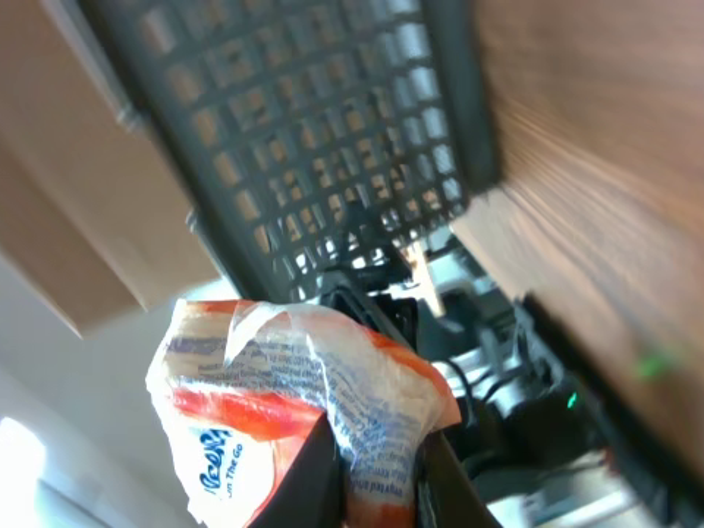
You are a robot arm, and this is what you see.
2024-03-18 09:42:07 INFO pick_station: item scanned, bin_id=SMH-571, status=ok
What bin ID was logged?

The logged bin ID was SMH-571.

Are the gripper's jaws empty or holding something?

Holding something.

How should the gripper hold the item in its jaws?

Gently, without crushing or tearing it.

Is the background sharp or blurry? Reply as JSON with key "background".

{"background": "blurry"}

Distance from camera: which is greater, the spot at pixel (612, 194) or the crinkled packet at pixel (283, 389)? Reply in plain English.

The spot at pixel (612, 194) is farther.

